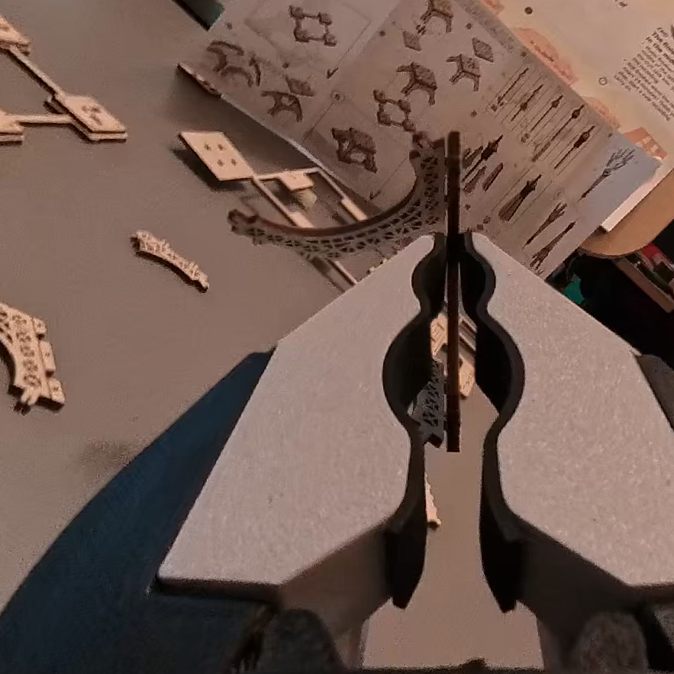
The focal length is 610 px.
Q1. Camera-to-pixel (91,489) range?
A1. approximately 16.9 centimeters

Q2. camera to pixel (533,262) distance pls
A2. approximately 40.7 centimeters

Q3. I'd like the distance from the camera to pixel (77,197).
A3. approximately 25.3 centimeters

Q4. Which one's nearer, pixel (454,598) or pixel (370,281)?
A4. pixel (370,281)

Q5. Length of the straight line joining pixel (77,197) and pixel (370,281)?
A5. approximately 17.9 centimeters

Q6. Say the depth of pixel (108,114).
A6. approximately 31.8 centimeters

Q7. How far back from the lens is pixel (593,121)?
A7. approximately 40.5 centimeters

